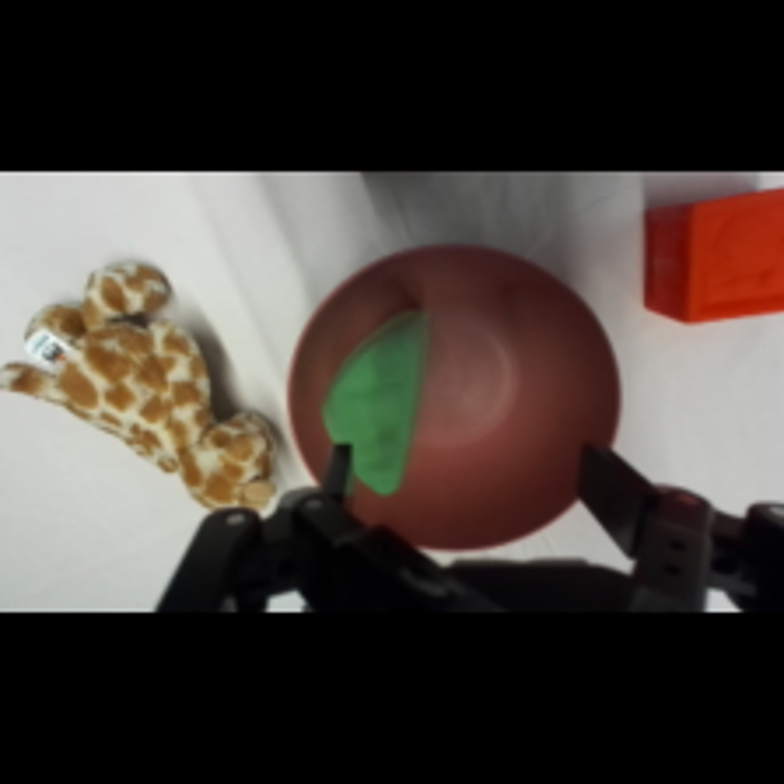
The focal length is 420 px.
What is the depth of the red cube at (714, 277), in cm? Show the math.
Real size ≈ 5.4 cm
Edge pixels: (714, 201), (714, 320)
Apparent size = 320 - 201 = 119 px
Depth = focal length · real size / apparent size = 420 · 5.4 / 119 = 19.1 cm
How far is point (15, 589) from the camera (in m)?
0.42
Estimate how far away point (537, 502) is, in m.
0.25
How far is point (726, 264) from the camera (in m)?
0.20
